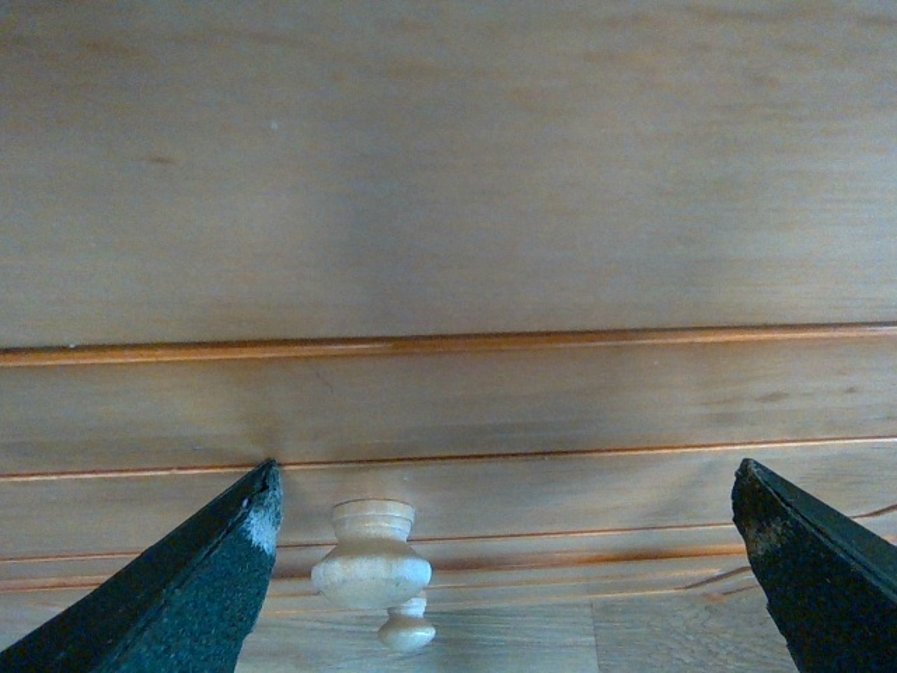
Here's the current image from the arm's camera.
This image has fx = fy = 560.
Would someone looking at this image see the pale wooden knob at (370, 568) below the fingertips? Yes
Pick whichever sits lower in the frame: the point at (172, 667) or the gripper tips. The point at (172, 667)
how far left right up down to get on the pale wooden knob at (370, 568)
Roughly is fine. Left: 1 inch / down: 1 inch
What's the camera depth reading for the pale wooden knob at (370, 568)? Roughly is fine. 4 inches
